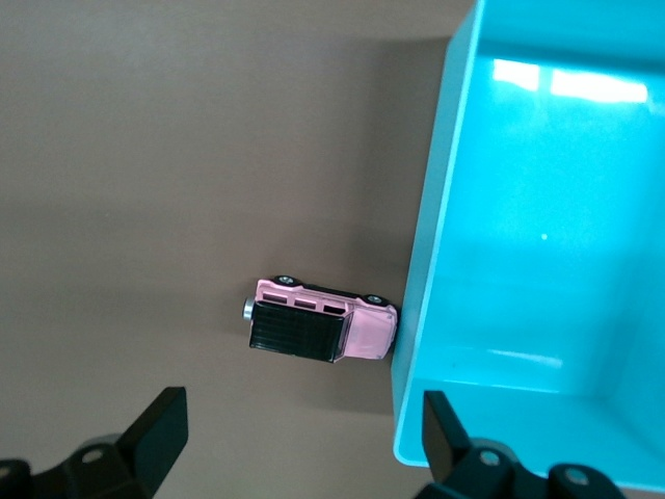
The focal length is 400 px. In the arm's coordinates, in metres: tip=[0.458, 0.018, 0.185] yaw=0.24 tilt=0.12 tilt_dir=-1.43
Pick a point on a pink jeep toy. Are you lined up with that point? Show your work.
Pink jeep toy: pixel (319, 325)
Spot straight below the gripper: (322, 272)
Gap right in the picture ≈ -0.001 m
Gap up in the picture ≈ -0.031 m
Picture right, in the arm's axes = (cos(yaw), sin(yaw)) = (cos(0.24), sin(0.24)) = (0.971, 0.238)
Picture up, in the arm's axes = (-sin(yaw), cos(yaw)) = (-0.238, 0.971)
Move = gap right × picture right + gap up × picture up = -0.001 × (0.971, 0.238) + (-0.031) × (-0.238, 0.971) = (0.006, -0.030) m
Goal = tip + move = (0.458, 0.018) + (0.006, -0.030) = (0.464, -0.012) m
Length of the move = √(0.006² + (-0.030)²) = 0.031 m
Lined up (within 0.02 m)? 0.031 ≥ 0.02, so no
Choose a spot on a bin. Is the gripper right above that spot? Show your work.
Bin: pixel (540, 260)
Spot straight below the gripper: (322, 272)
Gap right in the picture ≈ 0.185 m
Gap up in the picture ≈ 0.008 m
Picture right, in the arm's axes = (cos(yaw), sin(yaw)) = (cos(0.24), sin(0.24)) = (0.971, 0.238)
Picture up, in the arm's axes = (-sin(yaw), cos(yaw)) = (-0.238, 0.971)
Move = gap right × picture right + gap up × picture up = 0.185 × (0.971, 0.238) + 0.008 × (-0.238, 0.971) = (0.178, 0.052) m
Goal = tip + move = (0.458, 0.018) + (0.178, 0.052) = (0.636, 0.070) m
Length of the move = √(0.178² + 0.052²) = 0.185 m
Lined up (within 0.02 m)? 0.185 ≥ 0.02, so no
